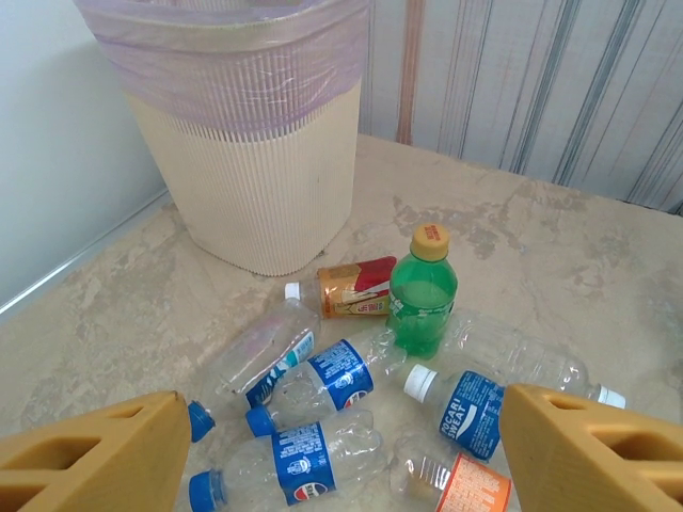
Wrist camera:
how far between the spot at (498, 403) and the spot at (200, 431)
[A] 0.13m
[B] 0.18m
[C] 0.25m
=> C
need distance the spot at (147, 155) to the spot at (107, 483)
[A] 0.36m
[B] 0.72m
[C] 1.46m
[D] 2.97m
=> B
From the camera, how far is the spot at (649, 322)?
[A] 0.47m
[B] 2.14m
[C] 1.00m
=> A
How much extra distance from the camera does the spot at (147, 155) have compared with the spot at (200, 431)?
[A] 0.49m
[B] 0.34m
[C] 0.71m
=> B
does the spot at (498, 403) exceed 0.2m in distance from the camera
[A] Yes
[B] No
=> A
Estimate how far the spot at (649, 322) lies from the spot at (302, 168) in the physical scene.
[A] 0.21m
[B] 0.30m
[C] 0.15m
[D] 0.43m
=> D
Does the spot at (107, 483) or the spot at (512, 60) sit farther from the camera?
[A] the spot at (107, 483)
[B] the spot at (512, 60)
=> B
